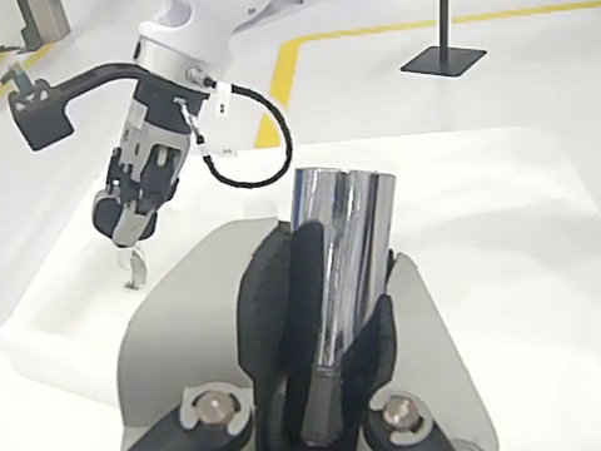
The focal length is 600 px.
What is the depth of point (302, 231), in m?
0.12
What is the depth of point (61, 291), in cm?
57.0
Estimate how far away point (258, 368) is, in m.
0.11
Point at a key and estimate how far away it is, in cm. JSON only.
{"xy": [135, 269], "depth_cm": 58.3}
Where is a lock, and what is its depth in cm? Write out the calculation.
Position in the image: (342, 226)
Edge pixels: (322, 446), (345, 170)
Apparent span = √((345 − 322)² + (446 − 170)²) = 277 px
Real span ≈ 5.3 cm
Distance = focal length × real span ÷ apparent span = 600 × 5.3 ÷ 277 = 11.5 cm
